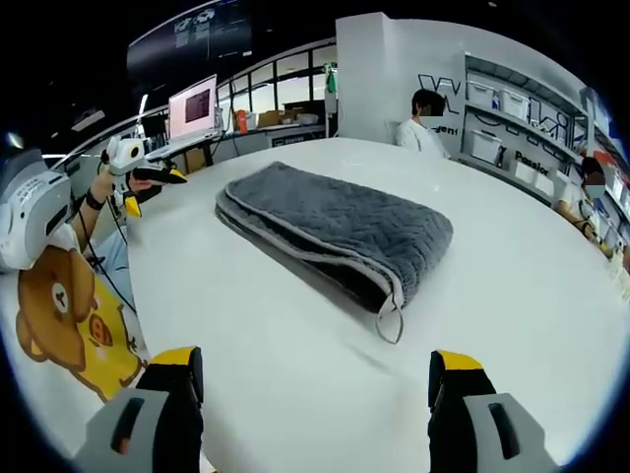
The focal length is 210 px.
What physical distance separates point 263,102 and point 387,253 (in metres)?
5.169

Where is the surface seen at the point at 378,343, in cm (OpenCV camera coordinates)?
(5.0, 7.3, 15.2)

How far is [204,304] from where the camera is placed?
0.186 meters

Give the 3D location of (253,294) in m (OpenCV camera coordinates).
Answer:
(-0.063, 0.041, 0.198)

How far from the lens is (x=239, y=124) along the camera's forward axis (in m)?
1.969

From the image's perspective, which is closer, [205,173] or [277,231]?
[277,231]

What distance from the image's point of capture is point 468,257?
229 millimetres

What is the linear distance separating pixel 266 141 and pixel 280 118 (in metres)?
0.895

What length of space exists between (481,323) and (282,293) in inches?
8.15

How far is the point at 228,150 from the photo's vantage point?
174.6 cm

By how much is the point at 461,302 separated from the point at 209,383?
24.6 cm

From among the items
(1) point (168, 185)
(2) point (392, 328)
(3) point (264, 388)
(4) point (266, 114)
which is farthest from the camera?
(4) point (266, 114)

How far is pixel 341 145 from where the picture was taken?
35.06 inches

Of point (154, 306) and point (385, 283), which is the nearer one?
point (385, 283)

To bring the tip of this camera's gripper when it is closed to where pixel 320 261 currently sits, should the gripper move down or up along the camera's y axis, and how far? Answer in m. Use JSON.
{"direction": "up", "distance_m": 0.047}

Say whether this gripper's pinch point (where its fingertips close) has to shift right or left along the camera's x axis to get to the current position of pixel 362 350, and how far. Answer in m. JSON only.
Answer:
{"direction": "right", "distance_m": 0.025}

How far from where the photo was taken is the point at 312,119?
7.541 feet

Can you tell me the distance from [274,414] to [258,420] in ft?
0.041

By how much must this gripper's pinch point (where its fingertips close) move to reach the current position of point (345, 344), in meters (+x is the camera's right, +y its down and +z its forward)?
(0.011, 0.018, 0.026)

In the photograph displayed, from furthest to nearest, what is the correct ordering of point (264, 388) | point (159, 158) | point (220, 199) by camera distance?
point (159, 158) > point (220, 199) > point (264, 388)

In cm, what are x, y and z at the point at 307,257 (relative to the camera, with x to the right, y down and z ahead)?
(-0.8, 0.5, 19.6)

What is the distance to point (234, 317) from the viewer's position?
0.174 meters

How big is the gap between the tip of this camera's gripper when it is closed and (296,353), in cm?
4.1

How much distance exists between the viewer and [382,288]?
0.483 ft

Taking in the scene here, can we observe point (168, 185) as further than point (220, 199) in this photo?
Yes

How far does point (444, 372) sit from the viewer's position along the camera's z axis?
0.069 meters

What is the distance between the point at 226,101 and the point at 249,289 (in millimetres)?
6488
